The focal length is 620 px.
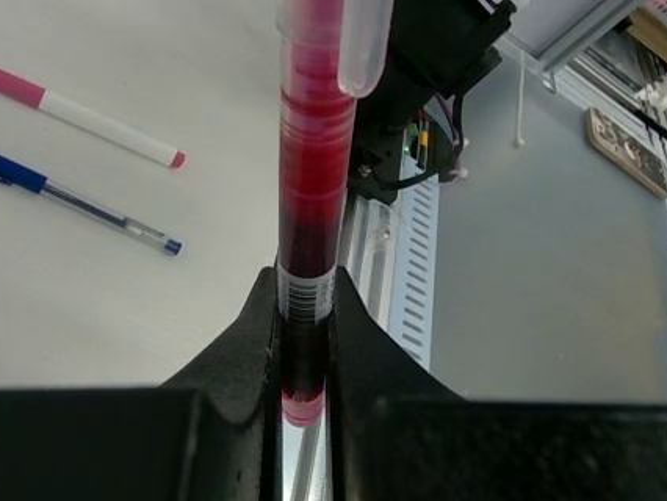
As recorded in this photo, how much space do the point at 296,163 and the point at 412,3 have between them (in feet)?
1.24

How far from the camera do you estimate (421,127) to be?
57.7cm

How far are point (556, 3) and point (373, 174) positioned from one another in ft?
1.43

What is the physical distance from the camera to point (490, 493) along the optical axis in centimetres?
3.2

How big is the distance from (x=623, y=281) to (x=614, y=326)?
74mm

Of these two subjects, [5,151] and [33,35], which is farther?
[33,35]

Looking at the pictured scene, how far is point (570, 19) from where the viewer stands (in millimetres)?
763

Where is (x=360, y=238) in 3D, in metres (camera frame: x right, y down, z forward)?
(0.020, -0.009, 0.463)

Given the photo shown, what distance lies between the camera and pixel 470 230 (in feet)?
1.79

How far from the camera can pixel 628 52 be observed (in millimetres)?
998

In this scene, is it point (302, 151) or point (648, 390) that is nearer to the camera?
point (302, 151)

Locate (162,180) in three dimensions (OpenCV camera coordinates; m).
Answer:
(-0.109, -0.044, 0.384)

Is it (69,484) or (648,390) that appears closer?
(69,484)

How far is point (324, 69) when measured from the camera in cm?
7.9

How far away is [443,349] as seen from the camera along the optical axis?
0.46 meters

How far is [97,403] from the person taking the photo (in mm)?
35

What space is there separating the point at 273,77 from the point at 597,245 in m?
0.39

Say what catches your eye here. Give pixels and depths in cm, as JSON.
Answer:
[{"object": "small barcode-type label", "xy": [302, 291], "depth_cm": 10.9}, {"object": "red pen", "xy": [310, 177], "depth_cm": 9.2}]
